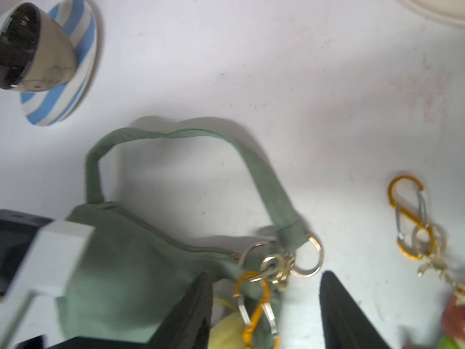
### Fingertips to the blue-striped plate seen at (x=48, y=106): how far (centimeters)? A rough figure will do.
Around 45 centimeters.

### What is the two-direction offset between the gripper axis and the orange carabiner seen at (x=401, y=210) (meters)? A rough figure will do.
0.10 meters to the right and 0.02 meters down.

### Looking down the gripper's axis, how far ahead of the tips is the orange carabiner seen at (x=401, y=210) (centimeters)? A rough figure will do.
Around 7 centimeters.

